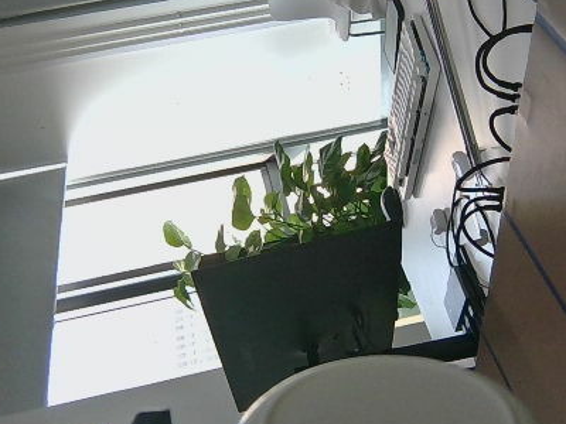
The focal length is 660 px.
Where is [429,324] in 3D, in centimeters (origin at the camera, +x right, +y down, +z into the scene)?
(33.6, 25.8, 150.5)

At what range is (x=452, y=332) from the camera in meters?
1.318

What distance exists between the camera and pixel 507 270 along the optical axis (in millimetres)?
756

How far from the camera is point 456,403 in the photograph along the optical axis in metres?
0.117

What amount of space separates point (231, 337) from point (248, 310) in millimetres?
77

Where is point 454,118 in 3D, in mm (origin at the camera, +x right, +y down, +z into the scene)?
(275, -151, 1035)

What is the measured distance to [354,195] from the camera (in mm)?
3015

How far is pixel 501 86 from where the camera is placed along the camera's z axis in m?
0.703

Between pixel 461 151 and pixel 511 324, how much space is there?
32.2 cm

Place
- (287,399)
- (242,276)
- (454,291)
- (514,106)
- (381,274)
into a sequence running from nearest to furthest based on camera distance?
(287,399) → (514,106) → (242,276) → (381,274) → (454,291)

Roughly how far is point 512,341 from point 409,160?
573 mm

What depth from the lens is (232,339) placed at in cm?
107.9

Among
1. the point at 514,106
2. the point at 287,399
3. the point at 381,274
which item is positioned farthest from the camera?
the point at 381,274

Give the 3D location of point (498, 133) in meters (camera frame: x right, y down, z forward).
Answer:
(0.258, -0.094, 0.772)

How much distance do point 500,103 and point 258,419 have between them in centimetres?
79.3

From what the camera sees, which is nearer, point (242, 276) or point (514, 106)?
point (514, 106)

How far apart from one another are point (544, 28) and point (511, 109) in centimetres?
17.7

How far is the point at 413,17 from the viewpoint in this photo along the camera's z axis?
1.107 m

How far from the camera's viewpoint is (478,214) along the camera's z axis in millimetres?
907

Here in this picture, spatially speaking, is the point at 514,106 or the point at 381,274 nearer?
the point at 514,106

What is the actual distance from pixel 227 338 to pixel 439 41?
56.7cm

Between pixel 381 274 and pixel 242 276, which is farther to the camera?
pixel 381 274

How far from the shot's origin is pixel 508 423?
0.362ft
